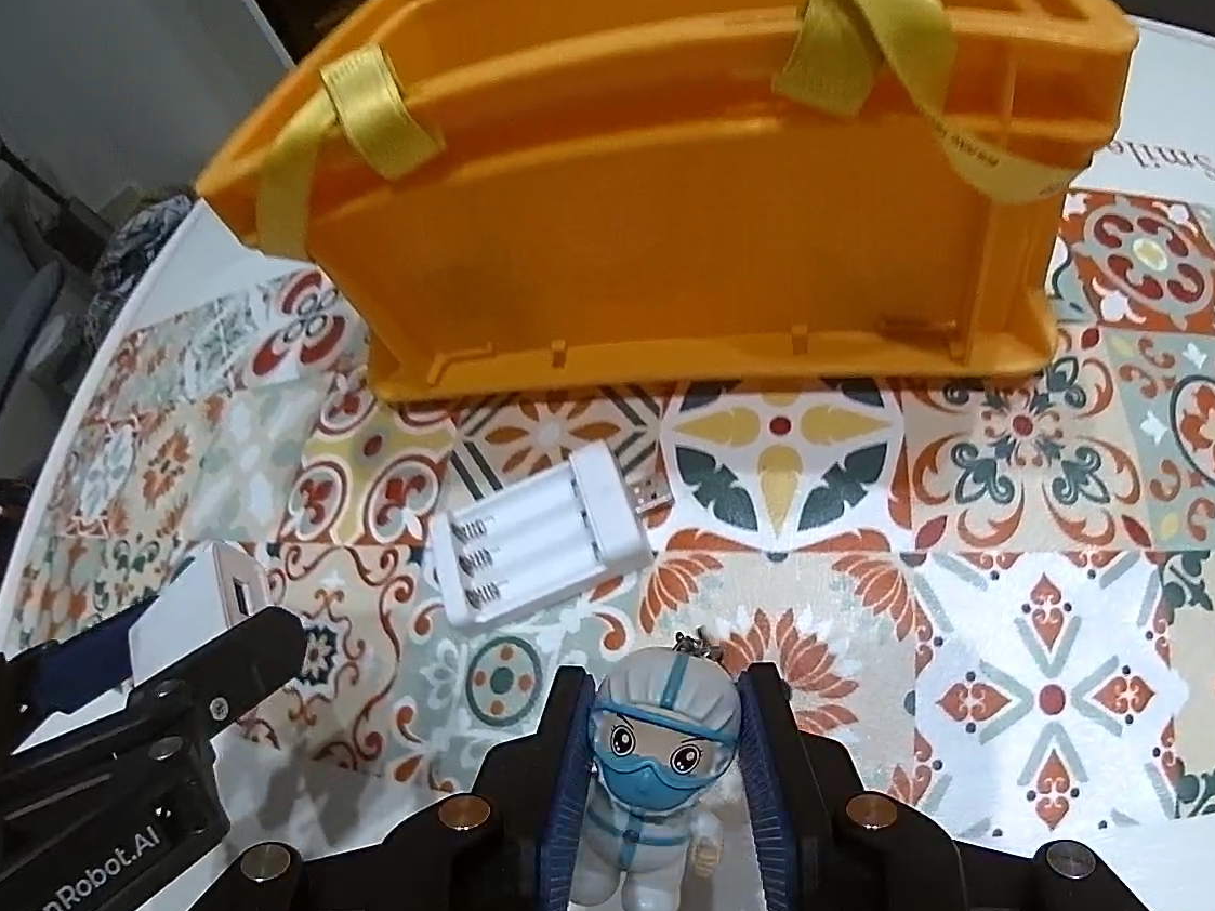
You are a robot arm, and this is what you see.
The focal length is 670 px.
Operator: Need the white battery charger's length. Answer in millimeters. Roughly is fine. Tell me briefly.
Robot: Around 88 mm, longest side.
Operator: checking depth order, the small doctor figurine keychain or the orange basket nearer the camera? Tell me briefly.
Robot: The nearer one is the small doctor figurine keychain.
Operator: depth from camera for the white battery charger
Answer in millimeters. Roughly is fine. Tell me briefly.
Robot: Somewhere near 238 mm.
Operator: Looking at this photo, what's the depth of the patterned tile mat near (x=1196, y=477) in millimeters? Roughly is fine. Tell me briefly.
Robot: 194 mm or so.
